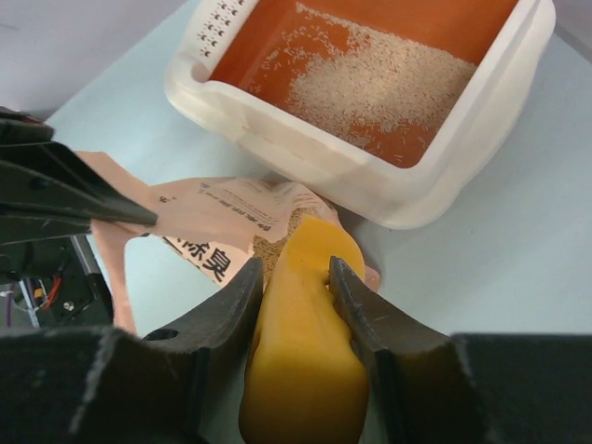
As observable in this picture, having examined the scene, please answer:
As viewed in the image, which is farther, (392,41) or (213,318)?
(392,41)

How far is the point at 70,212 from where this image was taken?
207 millimetres

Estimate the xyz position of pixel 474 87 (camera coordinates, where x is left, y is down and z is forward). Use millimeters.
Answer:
(-147, -112, 297)

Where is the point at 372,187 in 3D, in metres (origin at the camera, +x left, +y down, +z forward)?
(-0.071, -0.032, 0.339)

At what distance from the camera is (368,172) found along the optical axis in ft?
1.04

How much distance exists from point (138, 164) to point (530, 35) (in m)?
0.54

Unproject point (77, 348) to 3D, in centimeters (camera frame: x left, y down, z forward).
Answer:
(2.0, 1.2, 3.4)

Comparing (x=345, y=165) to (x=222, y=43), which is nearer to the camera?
(x=345, y=165)

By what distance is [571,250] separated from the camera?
0.40m

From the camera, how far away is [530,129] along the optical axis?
435 millimetres

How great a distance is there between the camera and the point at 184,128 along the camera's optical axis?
0.57m

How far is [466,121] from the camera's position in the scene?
0.30m

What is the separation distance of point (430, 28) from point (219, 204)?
362 millimetres

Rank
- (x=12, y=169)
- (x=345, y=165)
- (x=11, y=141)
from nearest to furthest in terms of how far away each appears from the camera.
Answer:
1. (x=12, y=169)
2. (x=11, y=141)
3. (x=345, y=165)

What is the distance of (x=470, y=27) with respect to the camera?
16.44 inches

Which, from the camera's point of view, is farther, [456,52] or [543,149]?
[456,52]

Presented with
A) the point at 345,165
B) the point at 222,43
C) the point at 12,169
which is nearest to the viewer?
the point at 12,169

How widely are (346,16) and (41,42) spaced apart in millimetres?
499

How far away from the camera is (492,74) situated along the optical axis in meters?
0.30

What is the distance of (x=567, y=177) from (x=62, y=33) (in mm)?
775

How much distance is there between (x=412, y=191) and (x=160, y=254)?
385 mm

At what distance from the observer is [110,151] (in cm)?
60.8

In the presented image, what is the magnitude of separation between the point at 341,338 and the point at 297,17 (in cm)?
57.4
